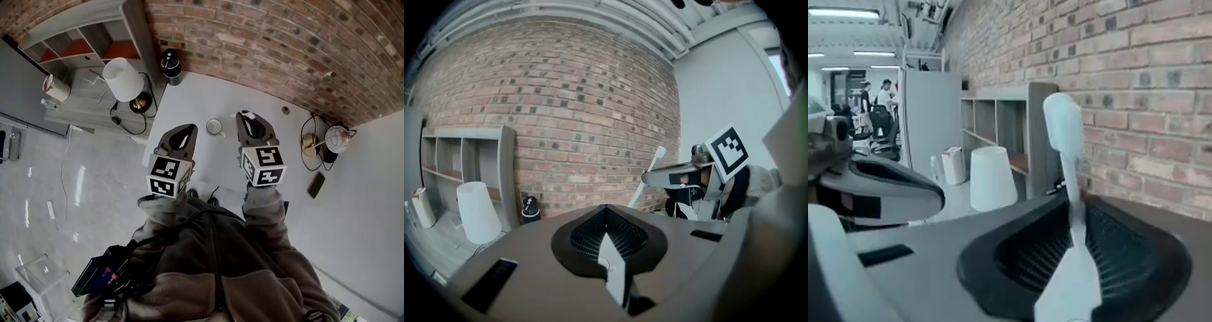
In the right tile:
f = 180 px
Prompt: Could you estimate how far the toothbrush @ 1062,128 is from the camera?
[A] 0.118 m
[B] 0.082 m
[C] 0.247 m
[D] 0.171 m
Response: [B]

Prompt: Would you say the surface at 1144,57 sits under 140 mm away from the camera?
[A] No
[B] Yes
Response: [A]

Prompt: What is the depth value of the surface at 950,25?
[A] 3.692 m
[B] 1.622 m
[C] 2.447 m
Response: [C]

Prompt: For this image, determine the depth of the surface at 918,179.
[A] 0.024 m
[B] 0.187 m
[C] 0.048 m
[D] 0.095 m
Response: [B]

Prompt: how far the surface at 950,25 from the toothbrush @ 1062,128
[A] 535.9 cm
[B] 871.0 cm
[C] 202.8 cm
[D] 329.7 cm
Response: [D]

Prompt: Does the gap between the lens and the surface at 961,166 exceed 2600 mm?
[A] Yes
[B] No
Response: [B]

